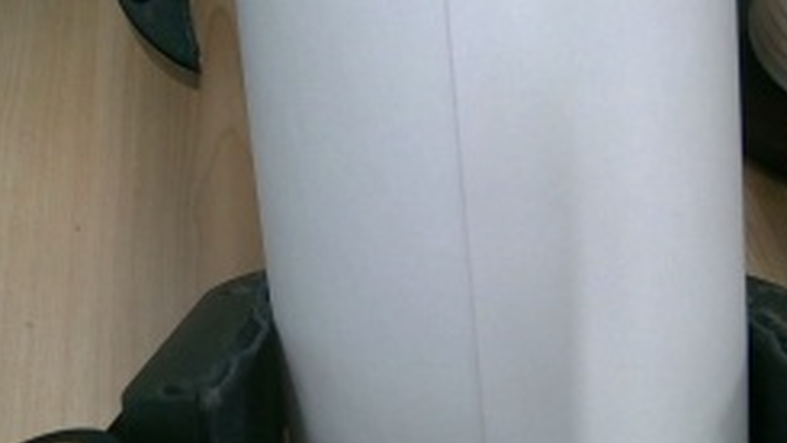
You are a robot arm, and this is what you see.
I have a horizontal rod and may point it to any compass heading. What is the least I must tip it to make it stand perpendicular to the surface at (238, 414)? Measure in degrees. 3
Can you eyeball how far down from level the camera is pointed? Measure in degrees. 57
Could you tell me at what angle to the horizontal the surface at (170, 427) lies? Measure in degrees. 40
